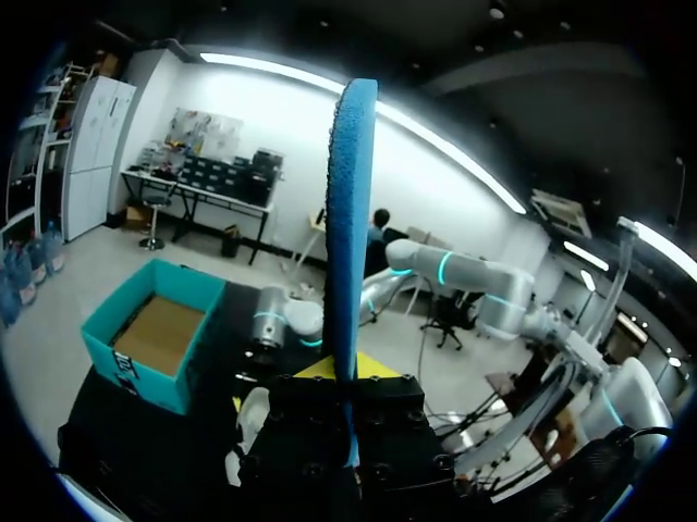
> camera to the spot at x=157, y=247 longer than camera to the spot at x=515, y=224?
no
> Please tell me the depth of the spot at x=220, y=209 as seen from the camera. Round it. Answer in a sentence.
The camera sees the spot at x=220, y=209 at a depth of 285 centimetres.
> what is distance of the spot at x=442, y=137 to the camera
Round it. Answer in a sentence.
The spot at x=442, y=137 is at a depth of 259 centimetres.
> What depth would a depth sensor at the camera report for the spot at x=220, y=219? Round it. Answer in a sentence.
Measured from the camera, the spot at x=220, y=219 is 291 centimetres away.
